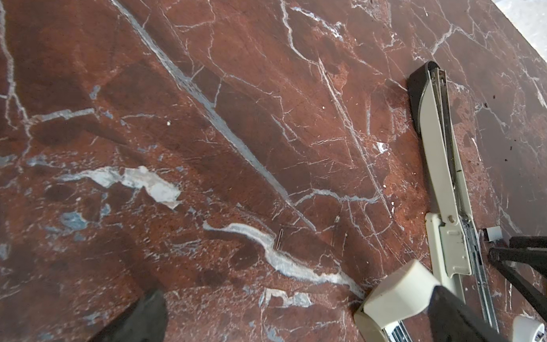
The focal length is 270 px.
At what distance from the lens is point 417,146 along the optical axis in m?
0.254

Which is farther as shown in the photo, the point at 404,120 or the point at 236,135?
the point at 404,120

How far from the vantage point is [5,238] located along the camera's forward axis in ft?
0.435

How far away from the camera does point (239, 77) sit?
191mm

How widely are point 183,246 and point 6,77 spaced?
0.118m

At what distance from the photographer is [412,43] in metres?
0.284

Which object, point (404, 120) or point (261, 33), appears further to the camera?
point (404, 120)

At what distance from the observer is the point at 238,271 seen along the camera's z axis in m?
0.169

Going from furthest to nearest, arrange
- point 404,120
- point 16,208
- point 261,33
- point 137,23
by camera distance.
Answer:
1. point 404,120
2. point 261,33
3. point 137,23
4. point 16,208

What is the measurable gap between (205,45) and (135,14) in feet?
0.142

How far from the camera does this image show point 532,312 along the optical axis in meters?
0.280

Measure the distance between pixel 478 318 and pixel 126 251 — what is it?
15.3cm

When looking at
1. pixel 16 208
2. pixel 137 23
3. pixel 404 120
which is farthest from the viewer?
pixel 404 120

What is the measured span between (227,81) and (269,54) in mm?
43

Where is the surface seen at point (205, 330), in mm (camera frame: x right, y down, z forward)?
(-37, 81, 157)

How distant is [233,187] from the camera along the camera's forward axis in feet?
0.577

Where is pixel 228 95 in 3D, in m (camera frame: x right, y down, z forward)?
(-0.031, -0.049, 0.185)

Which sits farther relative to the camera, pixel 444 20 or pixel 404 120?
pixel 444 20

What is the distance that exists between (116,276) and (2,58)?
0.116 meters

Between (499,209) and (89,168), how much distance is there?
387 mm

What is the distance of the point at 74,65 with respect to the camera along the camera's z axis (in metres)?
0.153

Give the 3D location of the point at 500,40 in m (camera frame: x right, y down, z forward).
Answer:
(0.359, -0.192, 0.378)

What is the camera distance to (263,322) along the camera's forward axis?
0.555 feet
